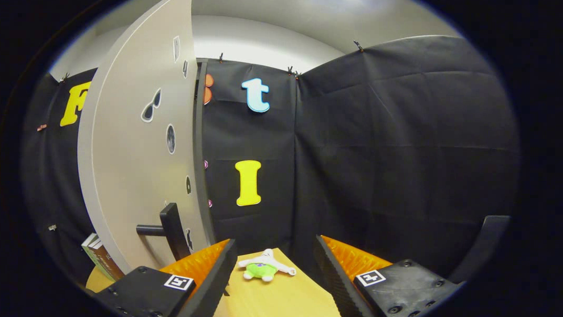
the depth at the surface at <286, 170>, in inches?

The camera is 48.4 in from the surface at <286, 170>.

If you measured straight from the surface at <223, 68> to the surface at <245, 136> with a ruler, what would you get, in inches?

About 23.1 in, straight-line.

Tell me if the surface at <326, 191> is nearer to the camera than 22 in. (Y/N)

N

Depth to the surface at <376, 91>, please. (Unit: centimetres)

The surface at <376, 91> sits about 67.3 cm away.

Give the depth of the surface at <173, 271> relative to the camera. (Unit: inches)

The surface at <173, 271> sits about 2.7 in away.

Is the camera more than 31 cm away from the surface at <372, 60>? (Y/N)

Y

